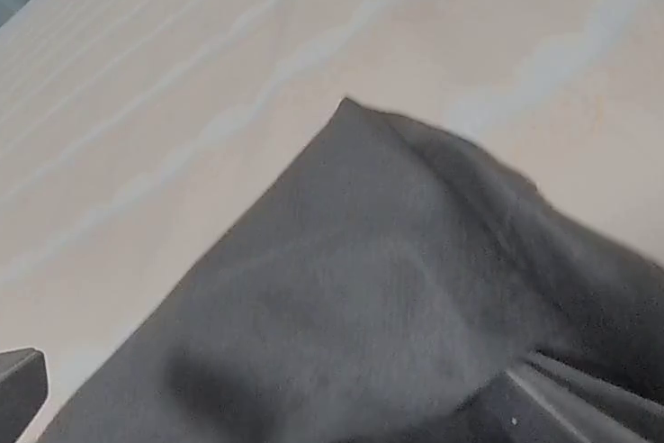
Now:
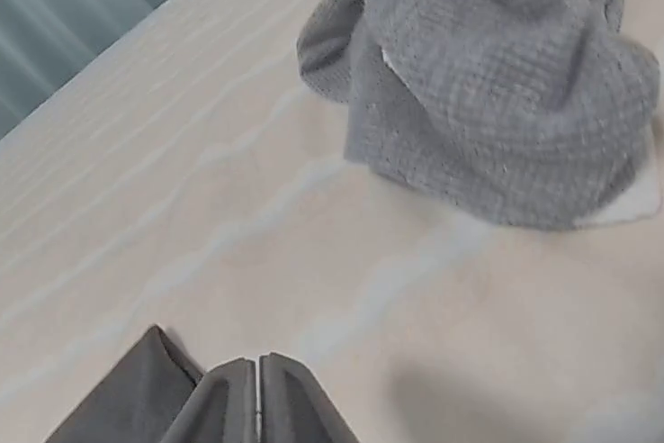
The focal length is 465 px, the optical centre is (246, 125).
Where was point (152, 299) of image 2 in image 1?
[289, 80]
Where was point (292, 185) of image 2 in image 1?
out of view
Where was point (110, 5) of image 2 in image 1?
out of view
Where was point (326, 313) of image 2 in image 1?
[555, 37]
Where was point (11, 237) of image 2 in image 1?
[48, 87]
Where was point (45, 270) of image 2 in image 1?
[108, 99]
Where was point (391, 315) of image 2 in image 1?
[638, 26]
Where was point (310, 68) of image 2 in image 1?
out of view
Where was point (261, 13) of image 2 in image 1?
out of view
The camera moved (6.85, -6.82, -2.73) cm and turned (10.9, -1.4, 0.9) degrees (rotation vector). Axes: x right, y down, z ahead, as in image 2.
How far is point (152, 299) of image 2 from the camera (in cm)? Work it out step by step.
Same point in image 1: (289, 80)
Lens distortion: too large to triangulate
Depth by eye ≈ 21.8 cm
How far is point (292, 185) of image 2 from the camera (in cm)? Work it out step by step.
Same point in image 1: out of view, so can't triangulate
Depth by eye ≈ 21.5 cm
